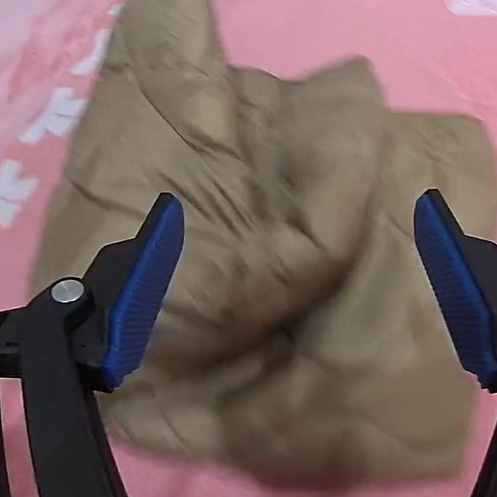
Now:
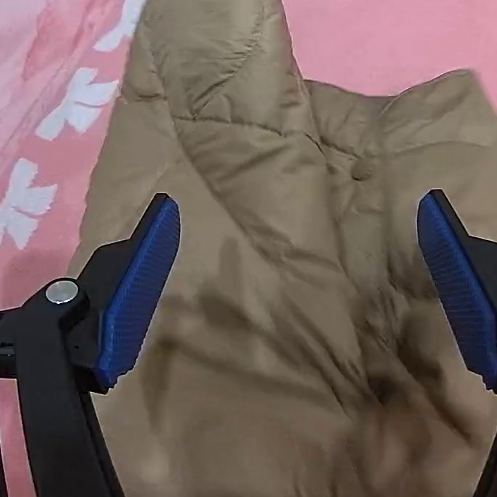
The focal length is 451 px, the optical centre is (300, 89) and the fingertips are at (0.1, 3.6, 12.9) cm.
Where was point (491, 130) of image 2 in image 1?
[377, 97]
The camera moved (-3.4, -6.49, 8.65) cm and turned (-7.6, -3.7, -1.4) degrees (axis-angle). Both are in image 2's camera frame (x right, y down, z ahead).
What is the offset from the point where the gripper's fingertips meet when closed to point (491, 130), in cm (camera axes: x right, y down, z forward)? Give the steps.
Same point in image 1: (377, 97)
Lens distortion: significant, but it mostly cancels in the depth
Corrected for the turn = (377, 97) rotated by (7.6, 3.7, 1.4) degrees = (408, 39)
Disparity in y = 39 - 130 = -91 px
Pixels from centre = 39 - 89 = -50 px
Depth = (focal length × move down - pixels from centre × move ahead) / disparity = (451 × (-6.49) - (-50) × 8.65) / (-91) = (-2926.99 - (-432.5)) / (-91) = -2494.49 / (-91) = 27.4 cm
Right of the camera ≈ 12.5 cm
Down from the camera ≈ 2.7 cm
From the fingertips = (right, down, depth) - fingertips = (12.5, 2.7, 27.4) - (0.1, 3.6, 12.9) = (12.4, -0.9, 14.5) cm
Would the fingertips close on that exact spot? no
